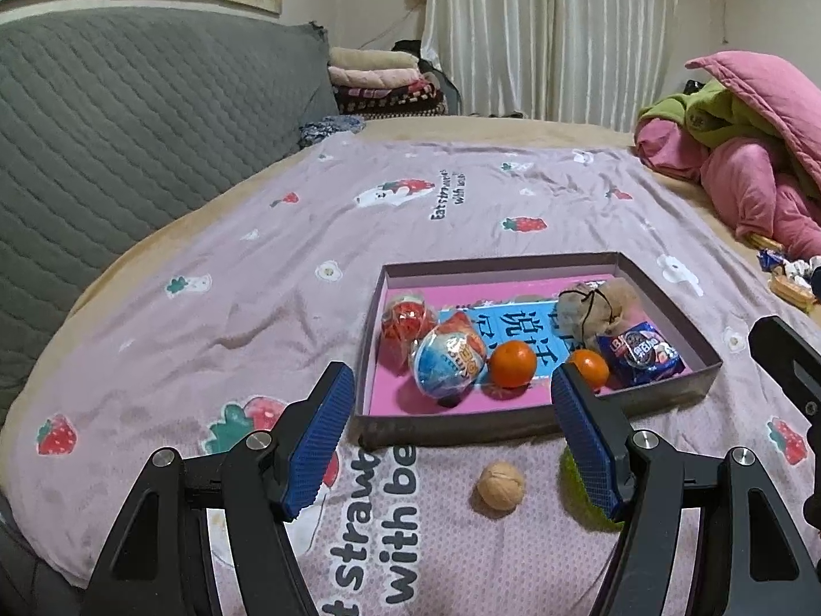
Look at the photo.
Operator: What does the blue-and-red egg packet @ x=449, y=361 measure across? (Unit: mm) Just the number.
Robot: 62
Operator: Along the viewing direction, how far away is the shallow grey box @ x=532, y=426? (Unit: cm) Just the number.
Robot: 23
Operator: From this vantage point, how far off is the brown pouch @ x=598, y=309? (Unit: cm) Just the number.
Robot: 31
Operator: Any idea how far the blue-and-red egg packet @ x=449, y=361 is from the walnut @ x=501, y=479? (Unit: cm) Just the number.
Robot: 9
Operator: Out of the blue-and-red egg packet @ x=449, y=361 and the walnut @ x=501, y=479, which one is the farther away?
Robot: blue-and-red egg packet
